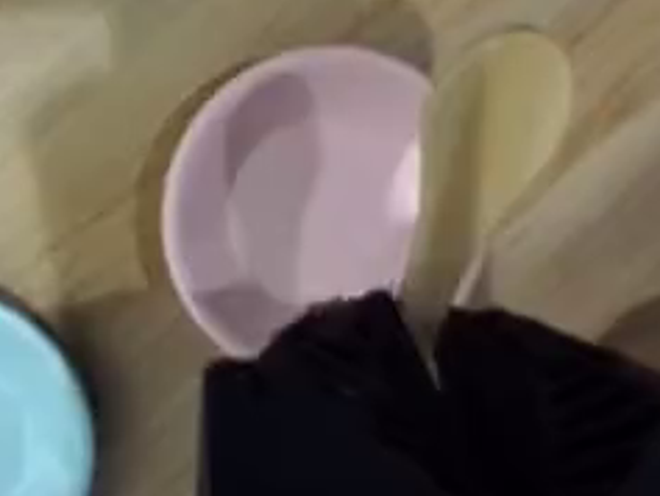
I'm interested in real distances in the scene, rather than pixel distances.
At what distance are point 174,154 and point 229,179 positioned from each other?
1.5 centimetres

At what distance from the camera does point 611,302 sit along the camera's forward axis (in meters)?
0.28

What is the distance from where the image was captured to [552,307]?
0.27 m

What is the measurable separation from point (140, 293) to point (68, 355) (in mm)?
23

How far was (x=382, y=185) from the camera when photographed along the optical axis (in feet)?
0.81

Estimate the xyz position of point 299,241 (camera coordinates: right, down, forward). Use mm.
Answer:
(-8, -2, 244)

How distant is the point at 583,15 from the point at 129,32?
0.372ft

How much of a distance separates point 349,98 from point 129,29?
0.05 meters

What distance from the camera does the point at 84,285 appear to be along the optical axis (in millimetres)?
236

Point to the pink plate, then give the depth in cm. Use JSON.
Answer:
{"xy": [282, 199], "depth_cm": 24.1}

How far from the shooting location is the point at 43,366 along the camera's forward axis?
0.738 ft

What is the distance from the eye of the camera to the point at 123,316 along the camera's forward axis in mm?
239

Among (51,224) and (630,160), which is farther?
(630,160)

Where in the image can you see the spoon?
[477,163]

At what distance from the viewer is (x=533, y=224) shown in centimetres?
26.8

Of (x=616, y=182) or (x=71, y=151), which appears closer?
(x=71, y=151)

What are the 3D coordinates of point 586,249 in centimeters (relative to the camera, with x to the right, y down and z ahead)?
(6.5, 0.0, 27.3)

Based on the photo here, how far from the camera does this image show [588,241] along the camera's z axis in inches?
10.74
